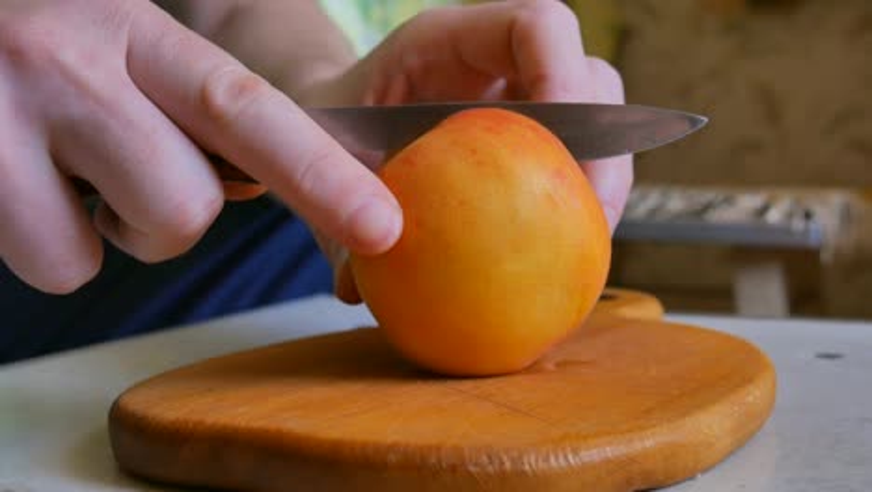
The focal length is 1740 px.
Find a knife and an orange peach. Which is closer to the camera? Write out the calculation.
Knife: pixel (556, 118), depth ≈ 52.9 cm
Orange peach: pixel (487, 246), depth ≈ 46.9 cm
Comparison: 46.9 < 52.9
Closer to the camera: orange peach
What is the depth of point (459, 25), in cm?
58.2
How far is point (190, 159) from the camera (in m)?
0.456
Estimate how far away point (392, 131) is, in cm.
52.9
